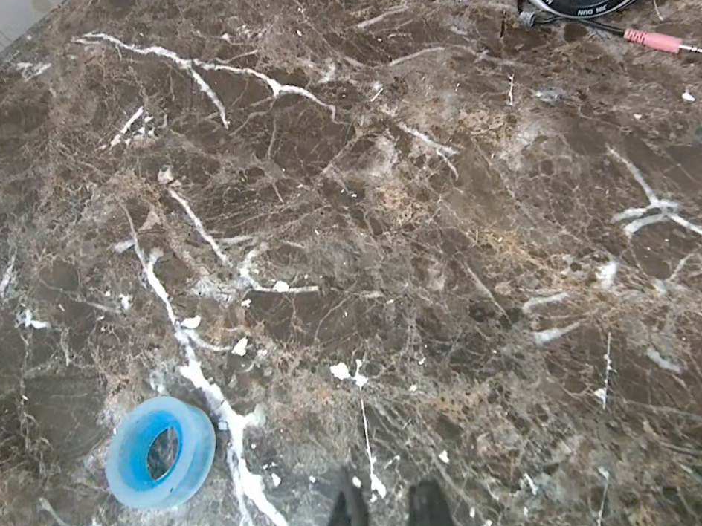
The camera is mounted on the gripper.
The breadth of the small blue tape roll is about 5 cm.
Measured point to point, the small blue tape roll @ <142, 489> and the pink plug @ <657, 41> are 38 cm apart.
